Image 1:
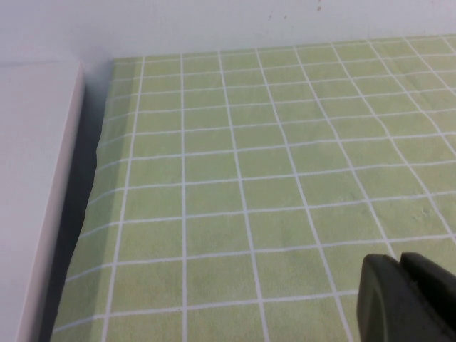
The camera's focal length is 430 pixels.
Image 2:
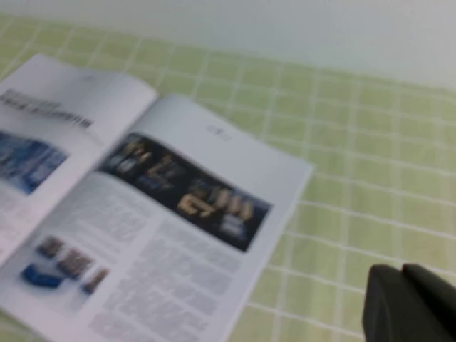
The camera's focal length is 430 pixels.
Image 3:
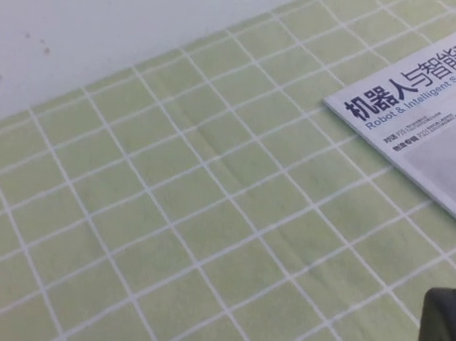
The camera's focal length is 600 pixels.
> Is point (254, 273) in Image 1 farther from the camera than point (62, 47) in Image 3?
no
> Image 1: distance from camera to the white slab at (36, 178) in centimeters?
39.5 cm
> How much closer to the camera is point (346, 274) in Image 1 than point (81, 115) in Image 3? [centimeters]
22.9 cm
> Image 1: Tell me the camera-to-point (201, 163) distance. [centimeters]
39.4 cm
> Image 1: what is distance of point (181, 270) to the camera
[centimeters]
30.2 cm
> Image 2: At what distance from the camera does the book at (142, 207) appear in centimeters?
43.7 cm
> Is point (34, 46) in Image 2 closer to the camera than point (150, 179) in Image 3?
no
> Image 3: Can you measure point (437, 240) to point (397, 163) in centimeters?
7.3 cm
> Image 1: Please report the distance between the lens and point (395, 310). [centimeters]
8.2 cm
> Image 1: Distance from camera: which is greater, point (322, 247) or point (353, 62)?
point (353, 62)
